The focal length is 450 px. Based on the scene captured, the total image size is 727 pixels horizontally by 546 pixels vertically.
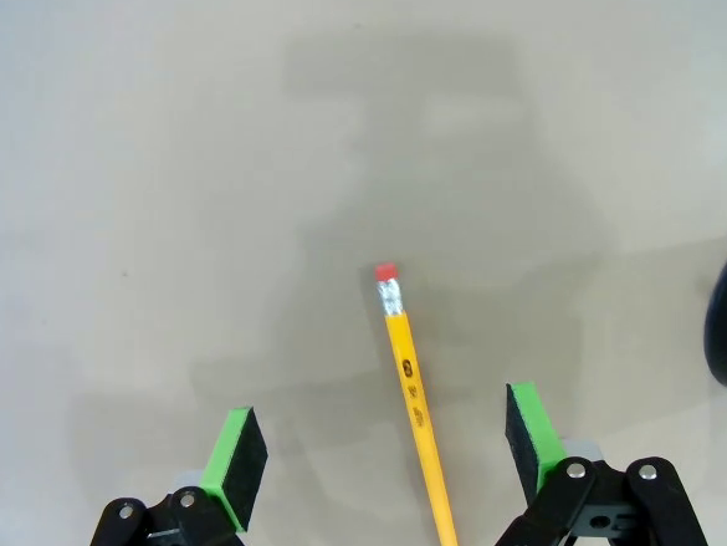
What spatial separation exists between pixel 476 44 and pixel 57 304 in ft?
0.661

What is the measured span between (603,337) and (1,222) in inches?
10.66

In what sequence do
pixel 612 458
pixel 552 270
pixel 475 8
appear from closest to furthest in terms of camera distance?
pixel 475 8 → pixel 552 270 → pixel 612 458

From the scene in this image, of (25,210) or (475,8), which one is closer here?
(475,8)

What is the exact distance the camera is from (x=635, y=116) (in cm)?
14.1

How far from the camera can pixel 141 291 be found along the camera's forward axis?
16.7 centimetres

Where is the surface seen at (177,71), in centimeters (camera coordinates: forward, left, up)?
(14.5, 6.9, 7.4)

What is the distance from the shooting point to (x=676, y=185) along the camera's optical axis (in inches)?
5.77

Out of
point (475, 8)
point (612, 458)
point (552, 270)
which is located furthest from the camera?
point (612, 458)

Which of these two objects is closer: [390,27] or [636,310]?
[390,27]

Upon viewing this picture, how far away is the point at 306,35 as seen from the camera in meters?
0.141

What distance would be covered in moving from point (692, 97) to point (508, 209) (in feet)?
0.312

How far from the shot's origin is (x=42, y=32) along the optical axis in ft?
0.460

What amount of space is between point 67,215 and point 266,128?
0.310 feet

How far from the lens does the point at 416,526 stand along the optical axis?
7.51 inches

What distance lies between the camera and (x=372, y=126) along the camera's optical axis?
0.148m

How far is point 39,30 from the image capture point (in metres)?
0.140

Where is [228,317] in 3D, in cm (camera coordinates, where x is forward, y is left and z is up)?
(16.7, 5.2, -1.7)

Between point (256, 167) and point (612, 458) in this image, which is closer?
point (256, 167)

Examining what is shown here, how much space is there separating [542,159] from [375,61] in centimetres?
6.7

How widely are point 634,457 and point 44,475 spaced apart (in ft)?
1.056

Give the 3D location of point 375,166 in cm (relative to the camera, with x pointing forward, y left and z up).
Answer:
(15.1, -0.4, 3.7)

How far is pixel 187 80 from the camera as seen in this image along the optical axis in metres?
0.146
